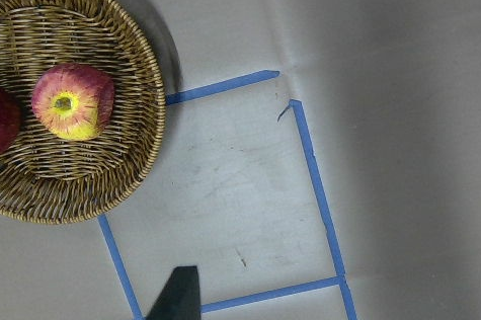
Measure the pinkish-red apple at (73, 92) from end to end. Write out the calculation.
Physical span ≈ 6.9 cm
Opposite edges: (66, 139), (78, 64)
Span in the image = √((78 − 66)² + (139 − 64)²) = 76 px
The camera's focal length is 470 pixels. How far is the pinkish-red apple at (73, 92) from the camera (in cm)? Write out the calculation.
Distance from the camera = focal length × physical span / span in the image = 470 × 6.9 / 76 = 42.7 cm
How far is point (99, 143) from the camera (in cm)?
47.9
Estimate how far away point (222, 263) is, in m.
0.520
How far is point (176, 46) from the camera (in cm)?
46.2
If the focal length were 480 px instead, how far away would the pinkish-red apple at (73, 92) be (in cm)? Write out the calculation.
Distance from the camera = focal length × physical span / span in the image = 480 × 6.9 / 76 = 43.6 cm
